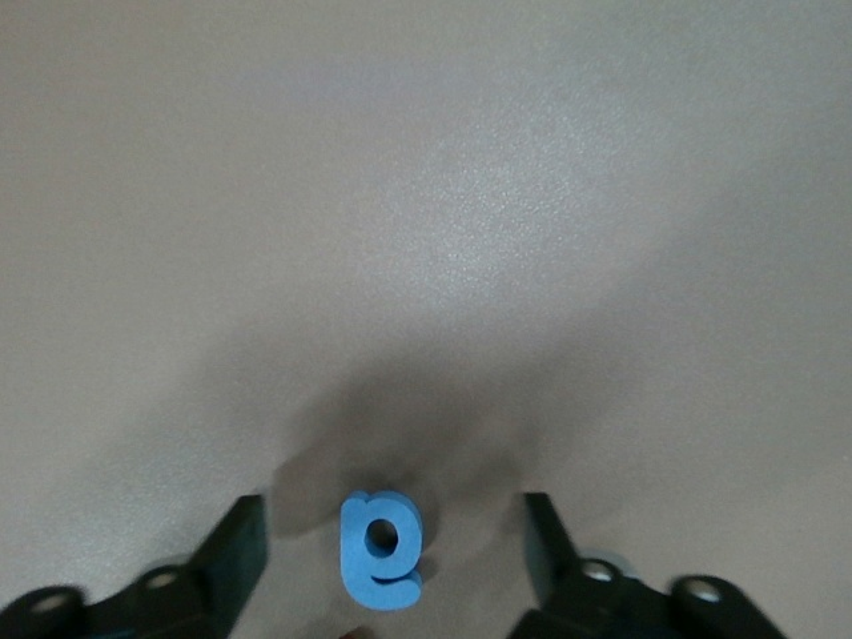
Seen from the camera, the small letter @ column 382, row 549 lies at a depth of 156 millimeters.
The sideways correction needed to align the end effector with the small letter @ column 382, row 549 is 3 millimeters to the left.
Viewed through the wrist-mounted camera, the small letter @ column 382, row 549 is displaced vertically from the gripper's boresight by 8 millimeters down.
